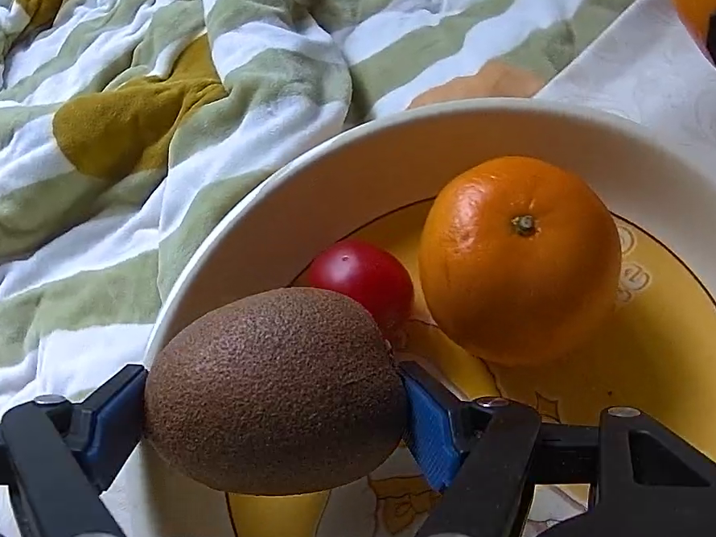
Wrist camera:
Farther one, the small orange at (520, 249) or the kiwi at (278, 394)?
small orange

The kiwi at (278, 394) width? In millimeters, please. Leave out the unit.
55

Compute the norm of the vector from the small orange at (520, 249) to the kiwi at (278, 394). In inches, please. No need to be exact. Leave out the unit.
3

